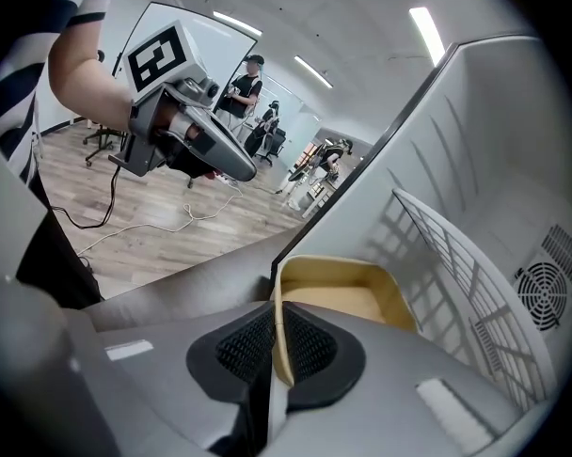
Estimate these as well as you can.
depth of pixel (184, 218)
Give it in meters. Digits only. 1.12
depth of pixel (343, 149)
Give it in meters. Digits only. 2.13
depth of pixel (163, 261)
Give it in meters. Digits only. 0.76
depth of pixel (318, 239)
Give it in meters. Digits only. 0.17
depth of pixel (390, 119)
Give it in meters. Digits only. 2.38
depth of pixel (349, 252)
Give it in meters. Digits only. 0.18
